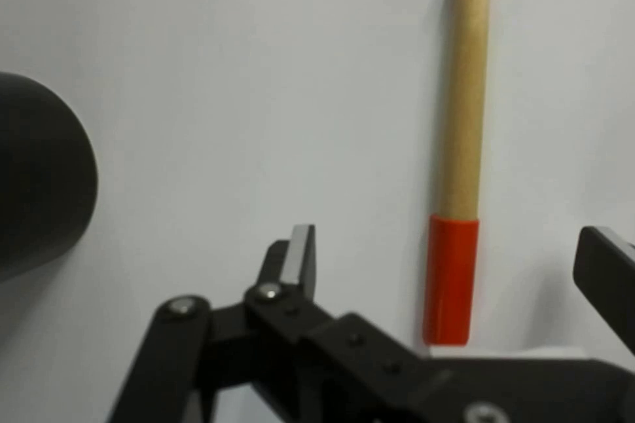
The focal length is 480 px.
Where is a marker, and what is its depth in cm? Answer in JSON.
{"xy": [468, 109], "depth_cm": 17.1}
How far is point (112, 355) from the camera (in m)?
0.220
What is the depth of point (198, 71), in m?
0.197
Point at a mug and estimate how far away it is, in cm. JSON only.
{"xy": [8, 181], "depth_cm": 16.2}
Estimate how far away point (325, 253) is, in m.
0.198
